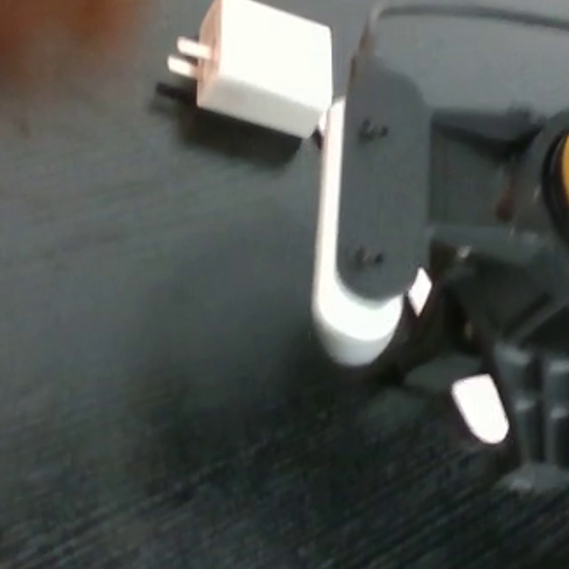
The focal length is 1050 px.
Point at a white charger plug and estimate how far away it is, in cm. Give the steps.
Position in the image: (253, 61)
Opposite edges: (236, 119), (275, 7)
Span in pixels = √((275 - 236)² + (119 - 7)²) = 119 px
Physical span ≈ 5.1 cm
Distance from the camera = focal length × physical span / span in pixels = 1050 × 5.1 / 119 = 45.0 cm
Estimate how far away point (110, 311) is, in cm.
39.9
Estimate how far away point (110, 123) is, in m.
0.437
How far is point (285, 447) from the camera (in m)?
0.408
